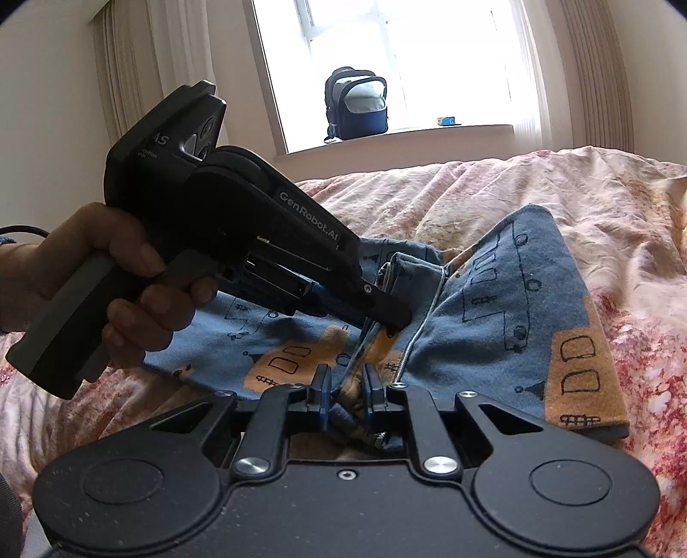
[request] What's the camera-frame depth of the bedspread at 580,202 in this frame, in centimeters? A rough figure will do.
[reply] 26
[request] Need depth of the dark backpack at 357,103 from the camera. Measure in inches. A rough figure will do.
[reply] 57
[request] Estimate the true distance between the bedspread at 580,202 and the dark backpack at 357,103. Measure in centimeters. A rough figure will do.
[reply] 151
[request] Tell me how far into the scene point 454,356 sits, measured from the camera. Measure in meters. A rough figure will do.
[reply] 0.14
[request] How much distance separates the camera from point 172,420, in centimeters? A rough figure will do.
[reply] 7
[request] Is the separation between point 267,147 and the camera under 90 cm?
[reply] no
